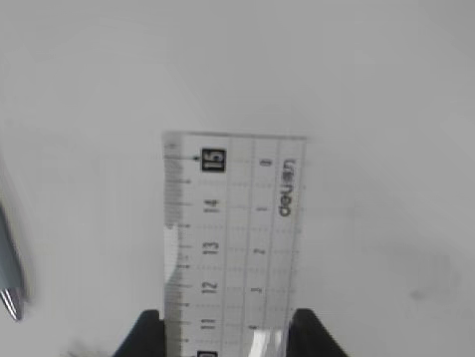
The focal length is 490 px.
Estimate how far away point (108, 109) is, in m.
0.212
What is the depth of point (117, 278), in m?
0.229
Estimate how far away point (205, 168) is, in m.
0.097
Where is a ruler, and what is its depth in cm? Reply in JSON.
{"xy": [232, 184], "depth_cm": 9.9}
